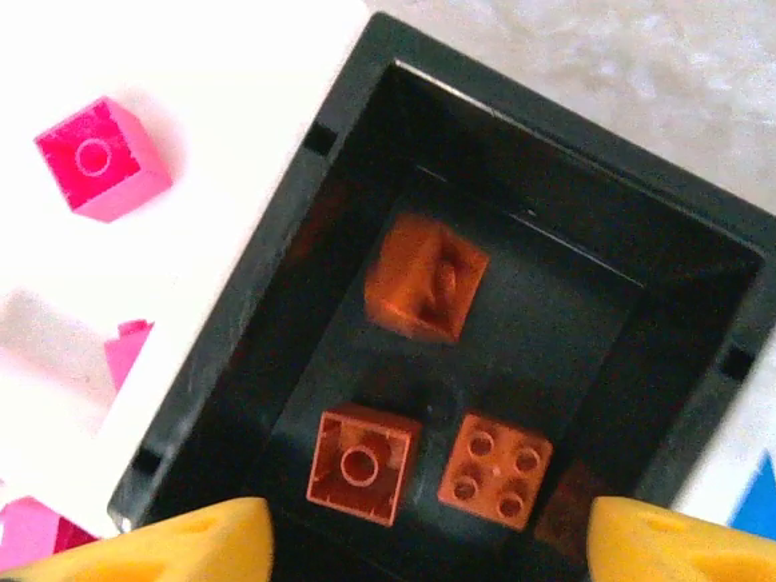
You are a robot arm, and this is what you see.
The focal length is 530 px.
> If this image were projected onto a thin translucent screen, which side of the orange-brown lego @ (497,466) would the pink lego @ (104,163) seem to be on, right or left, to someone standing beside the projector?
Left
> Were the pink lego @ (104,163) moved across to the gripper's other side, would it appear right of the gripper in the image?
Yes
